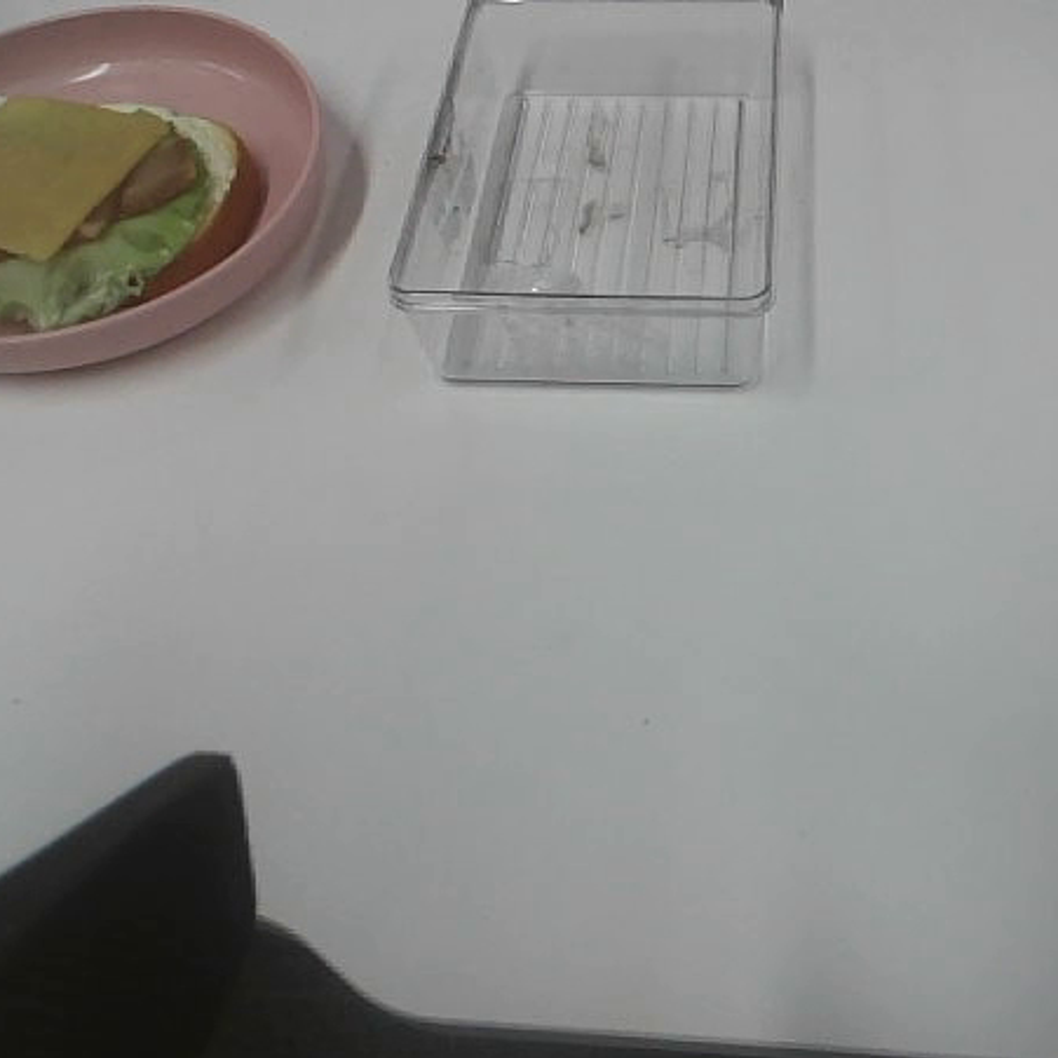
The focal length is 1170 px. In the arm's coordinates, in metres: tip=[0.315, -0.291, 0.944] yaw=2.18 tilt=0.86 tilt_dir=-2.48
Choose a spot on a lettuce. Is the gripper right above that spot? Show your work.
Lettuce: pixel (85, 280)
Where the gripper would land: (707, 1024)
Error right in the image ≈ -0.228 m
Error up in the image ≈ 0.258 m
Image right, in the arm's axes = (cos(yaw), sin(yaw)) = (cos(2.18), sin(2.18)) = (-0.572, 0.820)
Image up, in the arm's axes = (-sin(yaw), cos(yaw)) = (-0.820, -0.572)
Move = error right · image right + error up · image up = -0.228 · (-0.572, 0.820) + 0.258 · (-0.820, -0.572) = (-0.081, -0.335) m
Target = tip + move = (0.315, -0.291) + (-0.081, -0.335) = (0.234, -0.626) m
Length of the move = √((-0.081)² + (-0.335)²) = 0.345 m
Lined up (within 0.02 m)? 0.345 ≥ 0.02, so no
